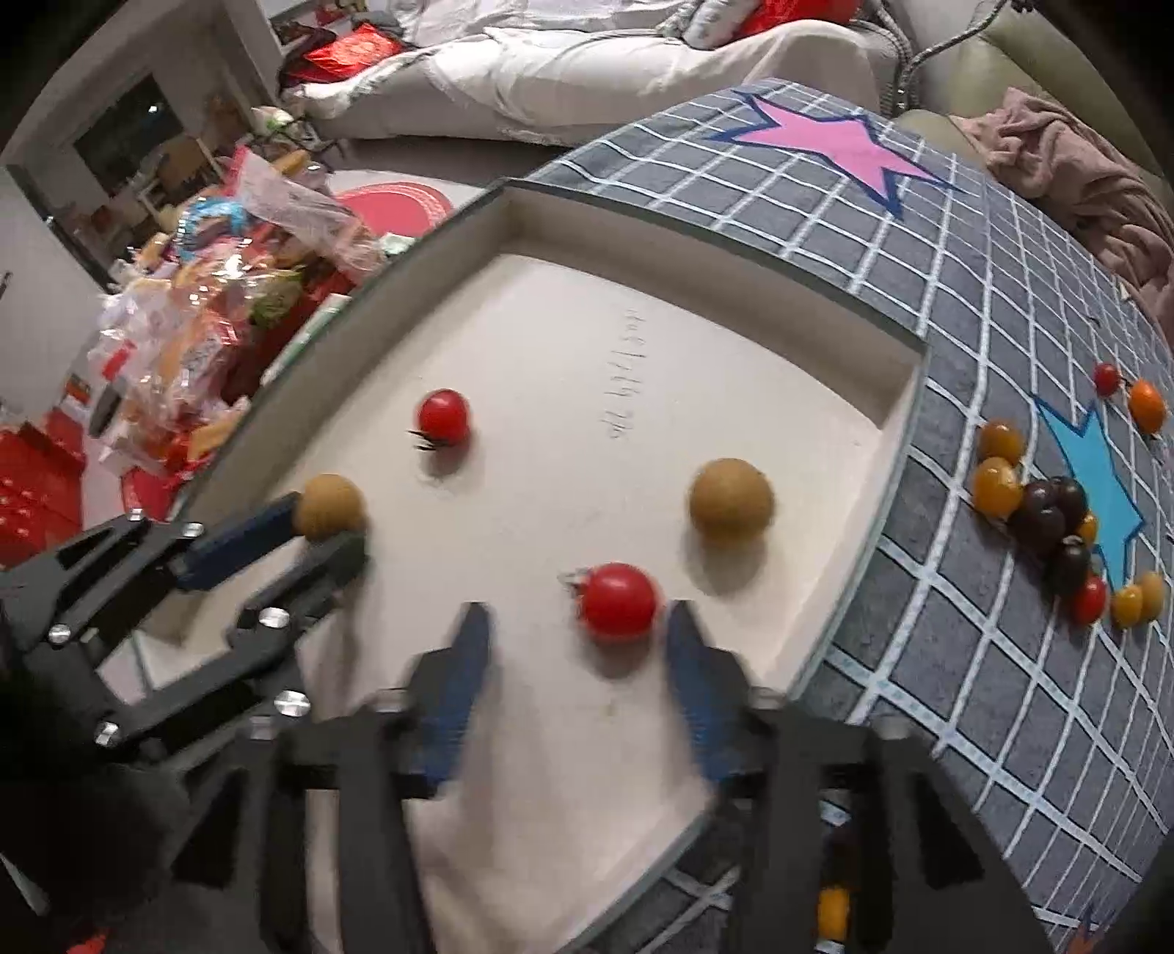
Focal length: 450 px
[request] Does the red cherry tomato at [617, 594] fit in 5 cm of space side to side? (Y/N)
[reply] Y
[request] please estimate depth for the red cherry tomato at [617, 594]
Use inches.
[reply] 4.5 in
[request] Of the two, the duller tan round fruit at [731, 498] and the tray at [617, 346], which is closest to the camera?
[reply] the duller tan round fruit
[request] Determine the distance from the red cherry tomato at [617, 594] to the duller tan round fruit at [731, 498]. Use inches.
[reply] 1.6 in
